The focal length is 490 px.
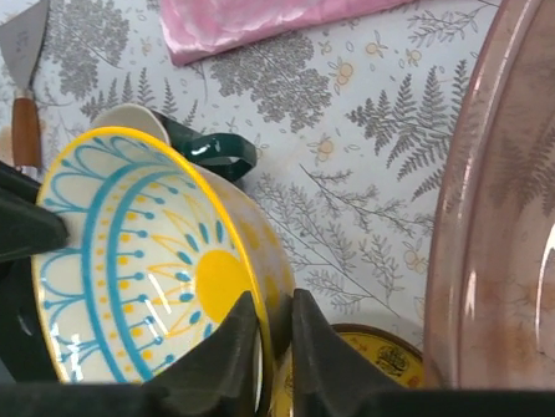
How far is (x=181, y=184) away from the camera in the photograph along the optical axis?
0.175 metres

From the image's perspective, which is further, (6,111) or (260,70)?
(6,111)

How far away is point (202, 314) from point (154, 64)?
1.085 ft

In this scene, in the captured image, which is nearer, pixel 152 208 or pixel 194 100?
pixel 152 208

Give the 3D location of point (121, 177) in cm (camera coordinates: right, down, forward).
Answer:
(-5.6, -1.1, 17.6)

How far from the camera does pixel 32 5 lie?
1.805 feet

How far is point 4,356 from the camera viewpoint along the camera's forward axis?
526 millimetres

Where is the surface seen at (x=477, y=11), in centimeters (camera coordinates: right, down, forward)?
(13.6, -13.4, 33.9)

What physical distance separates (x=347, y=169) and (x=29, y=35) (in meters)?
0.404

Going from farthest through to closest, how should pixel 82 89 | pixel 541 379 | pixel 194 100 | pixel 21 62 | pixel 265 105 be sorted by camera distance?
pixel 21 62
pixel 82 89
pixel 194 100
pixel 265 105
pixel 541 379

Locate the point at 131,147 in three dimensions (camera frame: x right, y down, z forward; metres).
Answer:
(-0.046, -0.019, 0.155)

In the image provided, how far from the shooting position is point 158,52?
1.520 ft

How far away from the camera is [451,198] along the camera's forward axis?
0.183 meters

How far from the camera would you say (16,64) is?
0.551 m

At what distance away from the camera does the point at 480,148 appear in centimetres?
18.0

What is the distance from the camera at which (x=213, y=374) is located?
0.081m

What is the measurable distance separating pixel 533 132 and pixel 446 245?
180mm

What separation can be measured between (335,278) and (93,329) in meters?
0.208

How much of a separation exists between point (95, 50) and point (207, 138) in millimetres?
265

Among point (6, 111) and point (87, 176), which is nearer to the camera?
point (87, 176)

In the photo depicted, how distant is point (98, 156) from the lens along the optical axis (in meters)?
0.165

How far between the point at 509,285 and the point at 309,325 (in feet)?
0.823

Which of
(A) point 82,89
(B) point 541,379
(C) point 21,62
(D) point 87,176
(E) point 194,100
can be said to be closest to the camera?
(D) point 87,176
